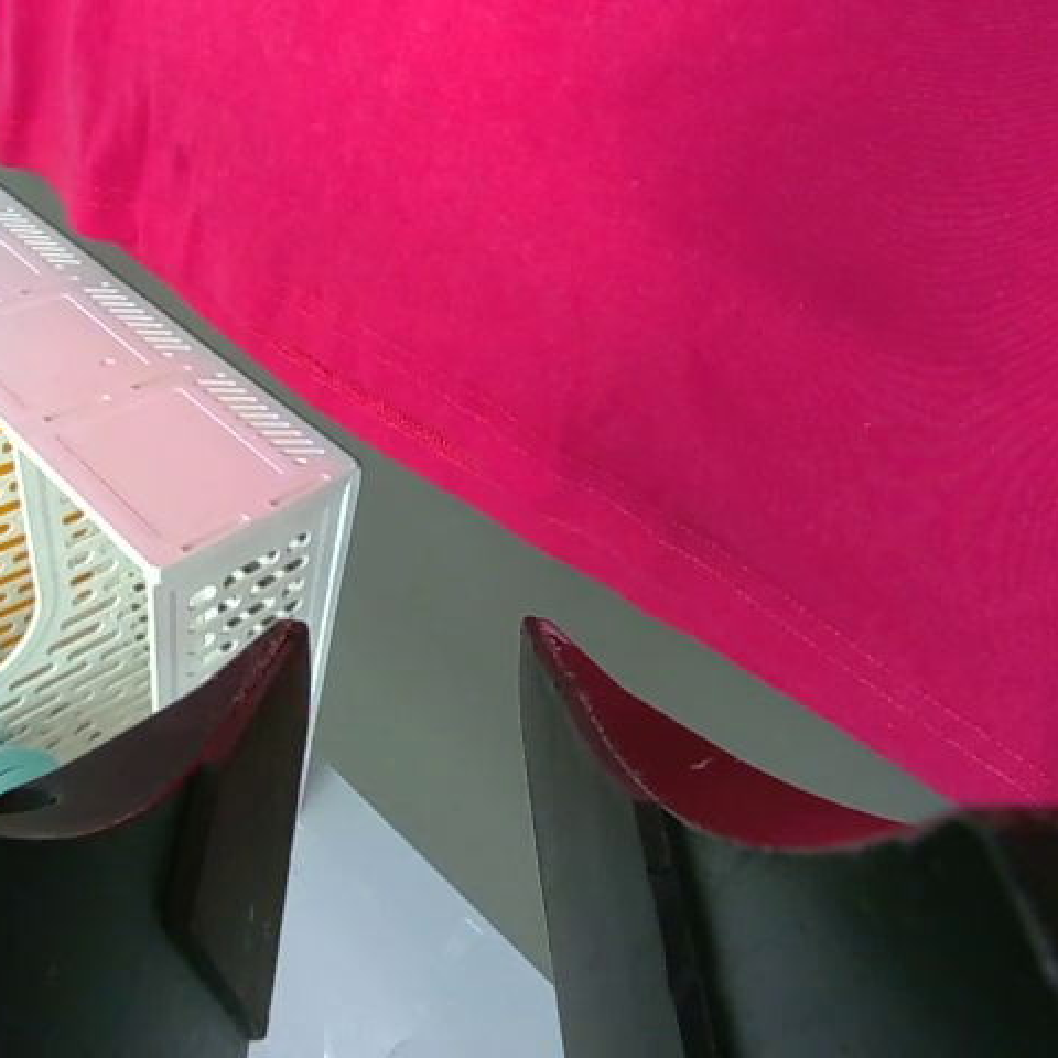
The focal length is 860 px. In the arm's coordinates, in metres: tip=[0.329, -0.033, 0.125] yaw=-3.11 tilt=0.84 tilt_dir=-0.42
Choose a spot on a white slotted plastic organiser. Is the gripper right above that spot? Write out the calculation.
White slotted plastic organiser: pixel (142, 512)
Going straight down, the gripper lands at: (714, 453)
Gap right in the image ≈ -0.149 m
Gap up in the image ≈ -0.043 m
Image right, in the arm's axes = (cos(yaw), sin(yaw)) = (cos(-3.11), sin(-3.11)) = (-1.000, -0.032)
Image up, in the arm's axes = (-sin(yaw), cos(yaw)) = (0.032, -1.000)
Move = gap right * image right + gap up * image up = -0.149 * (-1.000, -0.032) + (-0.043) * (0.032, -1.000) = (0.148, 0.048) m
Target = tip + move = (0.329, -0.033) + (0.148, 0.048) = (0.477, 0.015) m
Length of the move = sqrt(0.148^2 + 0.048^2) = 0.156 m
Lined up (within 0.02 m)? 0.156 >= 0.02, so no
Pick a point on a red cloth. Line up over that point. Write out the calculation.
Red cloth: pixel (715, 287)
Going straight down, the gripper lands at: (714, 453)
Gap right in the image ≈ -0.007 m
Gap up in the image ≈ 0.039 m
Image right, in the arm's axes = (cos(yaw), sin(yaw)) = (cos(-3.11), sin(-3.11)) = (-1.000, -0.032)
Image up, in the arm's axes = (-sin(yaw), cos(yaw)) = (0.032, -1.000)
Move = gap right * image right + gap up * image up = -0.007 * (-1.000, -0.032) + 0.039 * (0.032, -1.000) = (0.008, -0.039) m
Target = tip + move = (0.329, -0.033) + (0.008, -0.039) = (0.337, -0.072) m
Length of the move = sqrt(0.008^2 + (-0.039)^2) = 0.040 m
Lined up before the move (within 0.02 m)? 0.040 >= 0.02, so no
